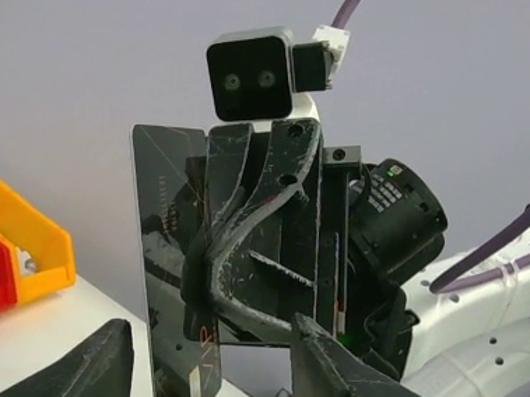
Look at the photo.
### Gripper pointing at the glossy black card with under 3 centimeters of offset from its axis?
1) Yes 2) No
1

